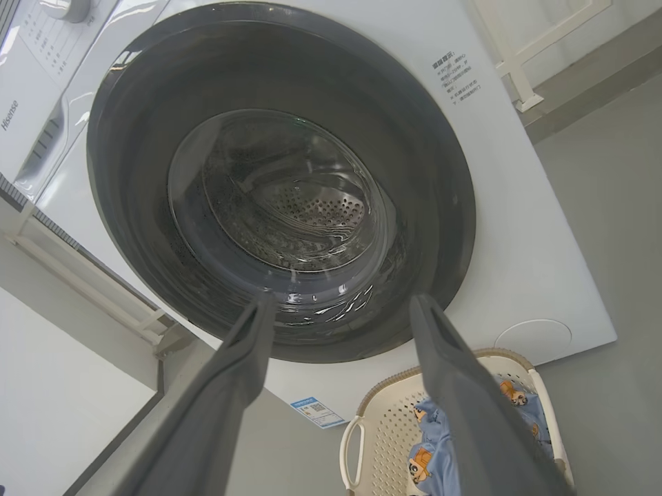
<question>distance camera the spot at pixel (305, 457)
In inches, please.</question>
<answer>29.3 inches</answer>
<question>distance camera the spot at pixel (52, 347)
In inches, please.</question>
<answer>56.3 inches</answer>
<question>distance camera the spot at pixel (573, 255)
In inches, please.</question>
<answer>16.6 inches</answer>
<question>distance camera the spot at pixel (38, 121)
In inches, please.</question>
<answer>17.3 inches</answer>
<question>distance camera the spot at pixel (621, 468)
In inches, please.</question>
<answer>15.5 inches</answer>
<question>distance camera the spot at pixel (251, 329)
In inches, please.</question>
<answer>3.6 inches</answer>
